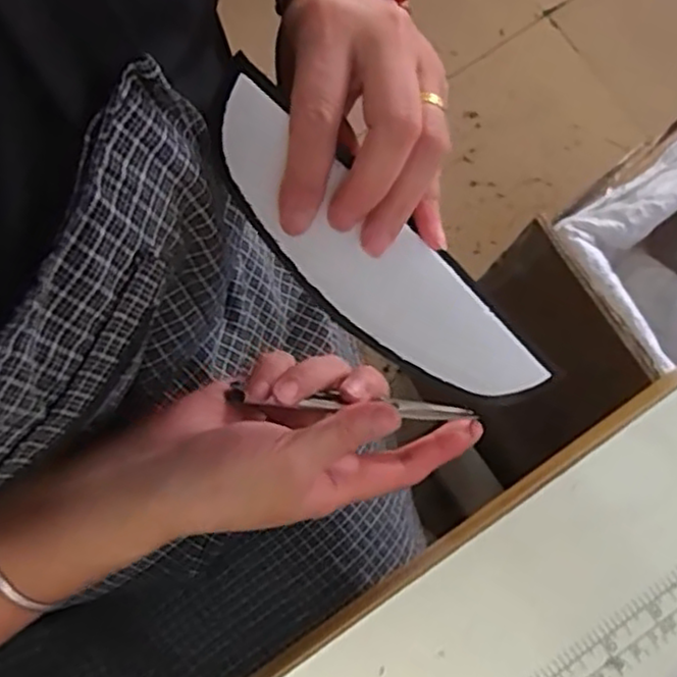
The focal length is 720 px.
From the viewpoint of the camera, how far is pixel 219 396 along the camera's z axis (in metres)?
0.345

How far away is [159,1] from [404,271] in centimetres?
14.4

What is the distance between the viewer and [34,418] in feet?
0.808

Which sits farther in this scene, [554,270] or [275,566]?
[554,270]

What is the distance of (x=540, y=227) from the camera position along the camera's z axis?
58.1 cm

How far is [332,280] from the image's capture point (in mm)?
312

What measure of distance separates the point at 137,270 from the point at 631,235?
1.582ft

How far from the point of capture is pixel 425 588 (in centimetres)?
32.2

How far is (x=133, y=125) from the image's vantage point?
236 mm

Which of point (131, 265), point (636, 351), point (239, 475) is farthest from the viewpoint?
point (636, 351)

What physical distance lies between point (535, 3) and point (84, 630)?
3.957 ft

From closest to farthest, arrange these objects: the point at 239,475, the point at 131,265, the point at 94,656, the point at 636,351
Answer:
1. the point at 131,265
2. the point at 239,475
3. the point at 94,656
4. the point at 636,351

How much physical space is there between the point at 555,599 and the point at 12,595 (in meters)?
0.240

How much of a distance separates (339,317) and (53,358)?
12.5 centimetres

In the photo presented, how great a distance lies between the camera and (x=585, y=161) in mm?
1187

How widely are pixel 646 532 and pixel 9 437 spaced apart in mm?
270

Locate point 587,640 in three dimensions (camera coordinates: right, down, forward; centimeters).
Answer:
(11.0, 13.3, 31.6)

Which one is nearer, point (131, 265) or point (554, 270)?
point (131, 265)

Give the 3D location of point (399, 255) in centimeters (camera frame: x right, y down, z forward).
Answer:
(2.6, -3.6, 31.1)

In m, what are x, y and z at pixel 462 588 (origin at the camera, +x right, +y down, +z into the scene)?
(0.055, 0.112, 0.322)

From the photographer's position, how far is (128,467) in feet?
1.043

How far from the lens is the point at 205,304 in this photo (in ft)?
1.098
